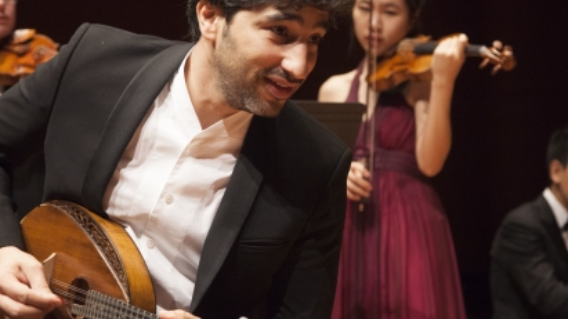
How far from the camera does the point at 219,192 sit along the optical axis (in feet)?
7.14

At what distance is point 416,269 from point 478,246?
2510 mm

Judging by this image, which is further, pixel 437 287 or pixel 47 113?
pixel 437 287

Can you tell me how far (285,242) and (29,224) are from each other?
54cm

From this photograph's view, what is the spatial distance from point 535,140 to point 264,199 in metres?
3.86

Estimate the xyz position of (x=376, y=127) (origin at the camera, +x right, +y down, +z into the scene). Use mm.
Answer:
(326, -112, 3543)

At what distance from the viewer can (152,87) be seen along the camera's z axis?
2.14 m

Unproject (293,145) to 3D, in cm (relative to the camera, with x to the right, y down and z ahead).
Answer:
(2, -3, 216)

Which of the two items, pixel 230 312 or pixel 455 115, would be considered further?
pixel 455 115

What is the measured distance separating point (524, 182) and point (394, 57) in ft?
7.78

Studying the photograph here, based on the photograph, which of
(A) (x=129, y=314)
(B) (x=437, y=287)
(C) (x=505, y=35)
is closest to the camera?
(A) (x=129, y=314)

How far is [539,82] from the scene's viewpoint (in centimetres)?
565

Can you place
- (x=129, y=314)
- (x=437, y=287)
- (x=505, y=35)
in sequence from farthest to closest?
1. (x=505, y=35)
2. (x=437, y=287)
3. (x=129, y=314)

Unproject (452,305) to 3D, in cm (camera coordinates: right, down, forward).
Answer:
(58, 50, 342)

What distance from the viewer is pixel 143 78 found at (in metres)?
2.17

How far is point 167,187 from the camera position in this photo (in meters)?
2.13

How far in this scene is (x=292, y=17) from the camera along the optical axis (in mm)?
2008

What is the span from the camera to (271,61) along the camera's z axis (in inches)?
79.4

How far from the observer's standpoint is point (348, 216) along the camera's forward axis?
345 centimetres

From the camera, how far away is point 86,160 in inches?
83.6

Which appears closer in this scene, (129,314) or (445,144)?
(129,314)

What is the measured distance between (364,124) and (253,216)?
59.9 inches

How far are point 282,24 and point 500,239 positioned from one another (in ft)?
9.10
